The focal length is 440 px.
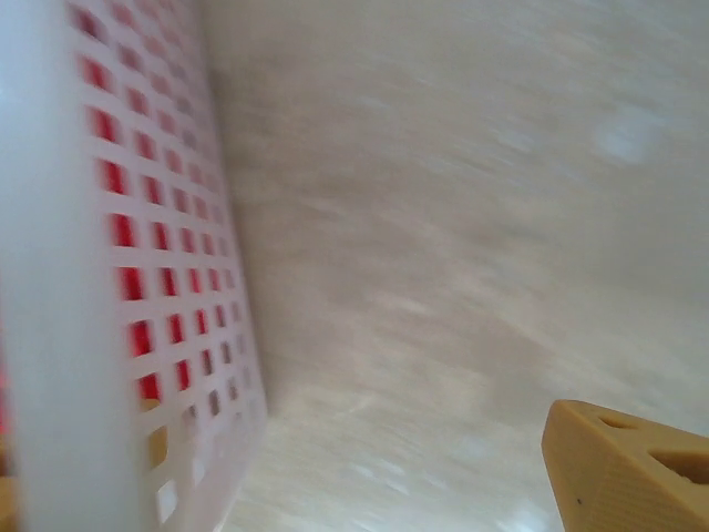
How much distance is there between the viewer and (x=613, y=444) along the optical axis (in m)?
0.071

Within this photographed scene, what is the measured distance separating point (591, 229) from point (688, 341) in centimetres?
3.9

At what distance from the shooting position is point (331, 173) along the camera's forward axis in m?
0.150

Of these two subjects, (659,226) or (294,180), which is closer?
(659,226)

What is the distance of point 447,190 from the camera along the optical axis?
0.138m

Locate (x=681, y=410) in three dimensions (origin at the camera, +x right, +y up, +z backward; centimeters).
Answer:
(9.1, -4.1, -11.9)

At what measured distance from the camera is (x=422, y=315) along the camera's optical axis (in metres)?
0.142

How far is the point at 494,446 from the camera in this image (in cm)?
13.6

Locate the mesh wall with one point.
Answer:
(67, 277)

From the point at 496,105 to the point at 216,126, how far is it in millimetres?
100

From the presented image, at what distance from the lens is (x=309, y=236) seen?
15.4 centimetres

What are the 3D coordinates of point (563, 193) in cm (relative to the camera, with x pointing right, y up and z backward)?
(6.2, 2.0, -12.7)

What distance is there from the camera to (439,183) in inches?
5.46

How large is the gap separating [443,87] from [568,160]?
4.4 cm

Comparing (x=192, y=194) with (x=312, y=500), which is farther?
(x=312, y=500)

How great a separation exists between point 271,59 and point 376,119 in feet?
0.152

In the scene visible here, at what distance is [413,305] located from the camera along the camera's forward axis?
142mm
